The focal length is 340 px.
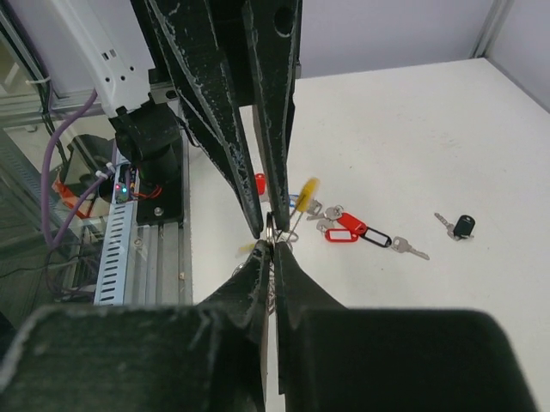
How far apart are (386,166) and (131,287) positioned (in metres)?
0.438

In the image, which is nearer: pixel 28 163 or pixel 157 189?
pixel 157 189

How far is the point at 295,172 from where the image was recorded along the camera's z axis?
0.565 metres

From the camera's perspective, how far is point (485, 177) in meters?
0.548

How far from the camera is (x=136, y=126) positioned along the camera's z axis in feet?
1.443

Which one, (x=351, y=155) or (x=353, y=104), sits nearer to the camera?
(x=351, y=155)

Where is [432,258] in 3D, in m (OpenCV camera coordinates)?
(0.214, 0.069, 0.456)

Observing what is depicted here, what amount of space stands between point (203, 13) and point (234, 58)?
29mm

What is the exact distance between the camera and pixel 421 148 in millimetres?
594

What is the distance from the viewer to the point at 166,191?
53.4 cm

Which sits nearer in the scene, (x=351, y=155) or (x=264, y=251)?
(x=264, y=251)

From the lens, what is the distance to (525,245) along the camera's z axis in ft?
1.527

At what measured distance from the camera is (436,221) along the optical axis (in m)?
0.495

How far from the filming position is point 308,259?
459mm

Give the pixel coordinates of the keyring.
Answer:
(271, 226)

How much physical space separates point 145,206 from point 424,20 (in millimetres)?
730

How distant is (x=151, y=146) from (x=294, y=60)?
1.253 feet

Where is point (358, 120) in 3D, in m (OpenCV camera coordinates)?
(0.160, -0.171, 0.649)
